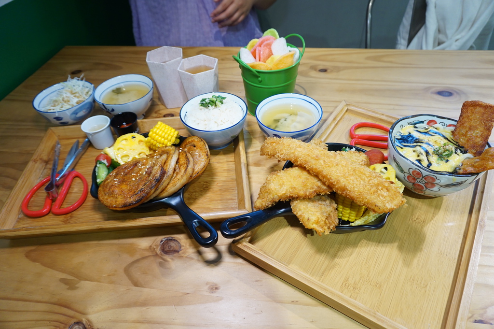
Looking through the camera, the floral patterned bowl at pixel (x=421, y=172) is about 47.2 cm away.
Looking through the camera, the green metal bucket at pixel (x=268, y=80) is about 67.8 cm away.
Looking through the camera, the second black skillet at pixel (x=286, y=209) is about 48.8 cm away.
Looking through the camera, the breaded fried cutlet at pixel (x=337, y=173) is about 48.1 cm away.
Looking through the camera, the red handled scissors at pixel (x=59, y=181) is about 59.7 cm away.
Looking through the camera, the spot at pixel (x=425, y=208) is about 52.8 cm away.
